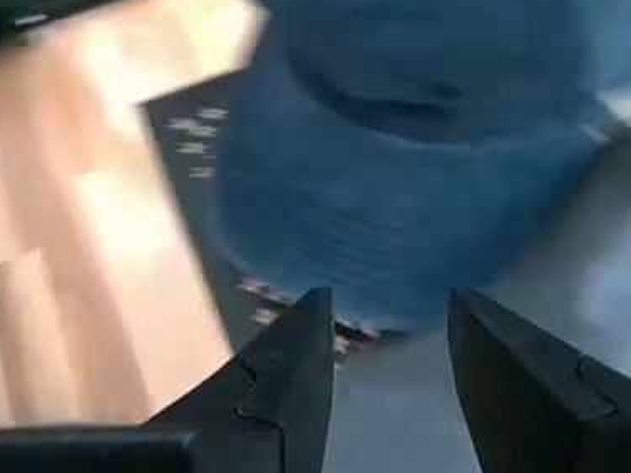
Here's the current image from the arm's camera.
- I need the depth offset of the surface at (153, 229) relative to the surface at (261, 301), please. [millimetres] Roughly is fine.
- 182mm
- The surface at (497, 216) is how far from the camera in millimetres? Roughly is fine.
- 213mm
- Estimate the camera's range to the surface at (186, 194). [millimetres] Roughly is fine.
- 269mm
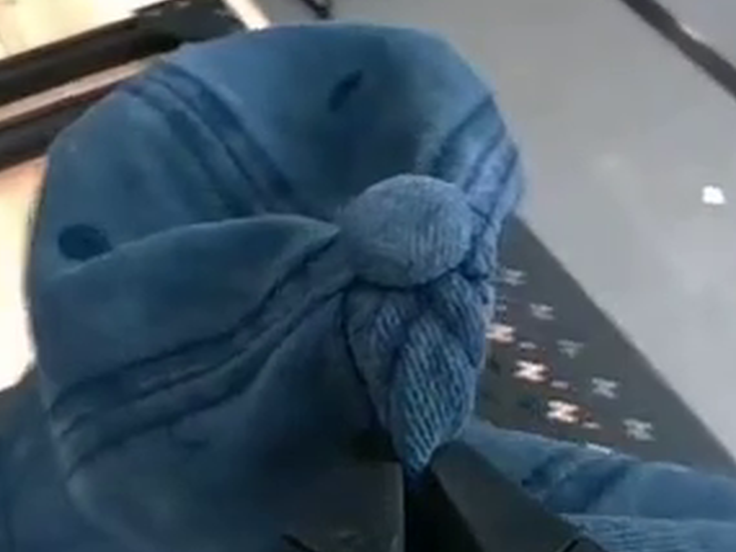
- I need the depth offset of the surface at (579, 21) relative to the surface at (355, 297), please. [millimetres] Roughly is fine.
- 1860mm
- The surface at (659, 29) is how far from the camera in millimetres? Roughly is fine.
- 1976mm
- Estimate the camera's range to the surface at (349, 225). [millimetres] Roughly is fine.
- 115mm
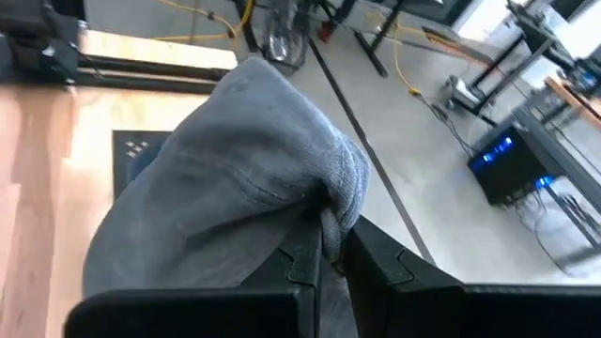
- I need the depth offset of the surface at (482, 91) relative to the surface at (344, 75), please. [millimetres] Roughly is fine.
- 607mm
- The surface at (417, 34) is how far from the camera in millimetres? Roughly is fine.
- 4219mm
- Estimate the camera's range to the surface at (253, 28). [millimetres] Roughly is fine.
- 2457mm
